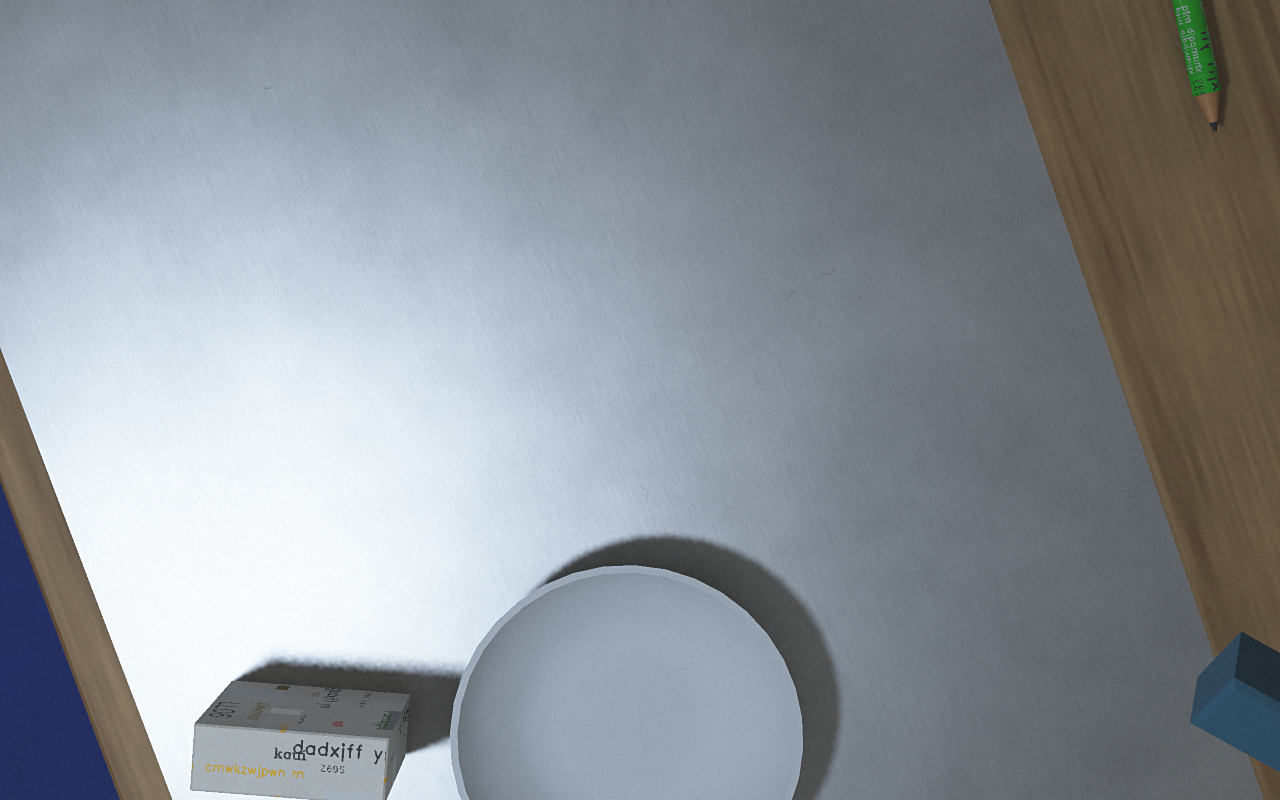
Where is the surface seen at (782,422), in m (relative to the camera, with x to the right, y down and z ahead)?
(0.059, 0.009, 0.955)

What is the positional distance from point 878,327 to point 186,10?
31.1 cm

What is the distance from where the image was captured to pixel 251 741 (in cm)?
87.9

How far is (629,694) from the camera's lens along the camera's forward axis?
95.9 centimetres

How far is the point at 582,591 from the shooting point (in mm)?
936

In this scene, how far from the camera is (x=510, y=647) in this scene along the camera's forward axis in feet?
3.086

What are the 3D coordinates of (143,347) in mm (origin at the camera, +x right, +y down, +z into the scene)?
(-204, -22, 952)

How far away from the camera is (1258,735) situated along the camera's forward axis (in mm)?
713

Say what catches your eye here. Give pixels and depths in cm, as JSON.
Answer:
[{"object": "bowl", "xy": [626, 697], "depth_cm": 96.0}]

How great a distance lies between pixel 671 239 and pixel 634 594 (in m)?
0.146

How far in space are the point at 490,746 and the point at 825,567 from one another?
156mm

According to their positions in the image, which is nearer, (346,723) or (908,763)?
(346,723)

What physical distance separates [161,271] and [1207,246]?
42.9 centimetres

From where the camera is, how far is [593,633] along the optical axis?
95.6 cm

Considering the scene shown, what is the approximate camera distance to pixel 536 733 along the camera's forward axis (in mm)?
961

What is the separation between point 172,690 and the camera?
0.963 metres

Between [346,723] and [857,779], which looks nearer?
[346,723]

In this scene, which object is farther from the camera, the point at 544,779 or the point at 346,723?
the point at 544,779
